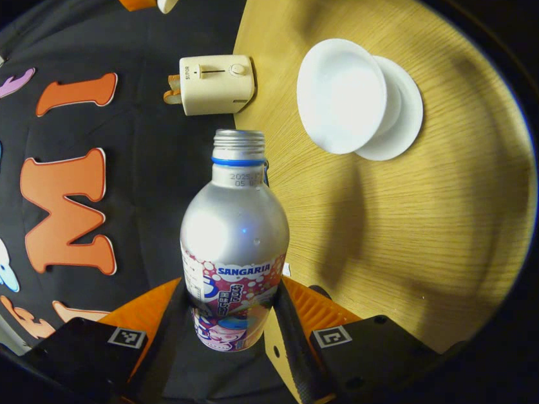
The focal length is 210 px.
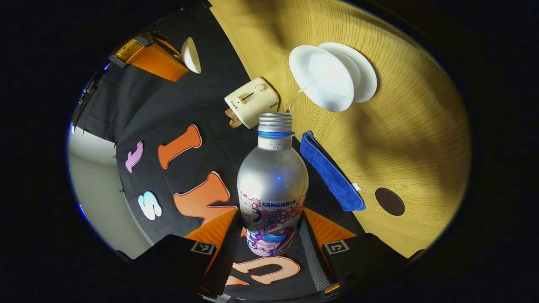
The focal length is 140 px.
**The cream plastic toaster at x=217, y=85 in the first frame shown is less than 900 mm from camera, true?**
Yes.

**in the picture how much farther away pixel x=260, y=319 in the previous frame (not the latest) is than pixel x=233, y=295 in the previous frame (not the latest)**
23 mm.

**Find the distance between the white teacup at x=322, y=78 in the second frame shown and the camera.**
125 mm.

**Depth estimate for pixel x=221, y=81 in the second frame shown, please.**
531 mm.

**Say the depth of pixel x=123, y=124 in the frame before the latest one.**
420 mm.

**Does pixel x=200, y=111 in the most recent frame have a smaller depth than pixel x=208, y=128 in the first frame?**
No.

